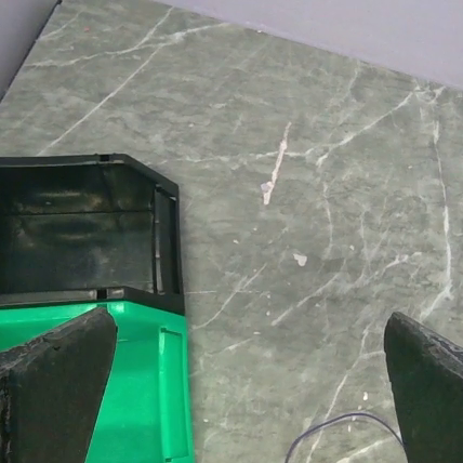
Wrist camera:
1. Tell me the sideways offset of the black bin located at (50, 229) relative to the end effector. I need it in cm. Roughly is fine.
Left by 19 centimeters.
2. Along the approach direction, how far is the black bin past the fingertips? I need it in cm. Roughly is fine.
Around 20 centimeters.
